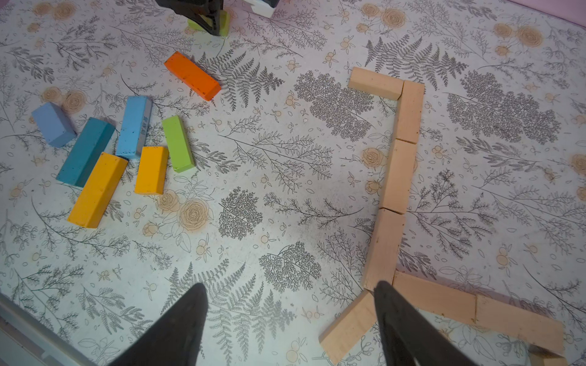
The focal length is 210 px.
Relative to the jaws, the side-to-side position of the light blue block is 22.5 cm to the left.
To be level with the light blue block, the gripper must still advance 22.5 cm.
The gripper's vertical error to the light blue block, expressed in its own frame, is 2.1 cm up.
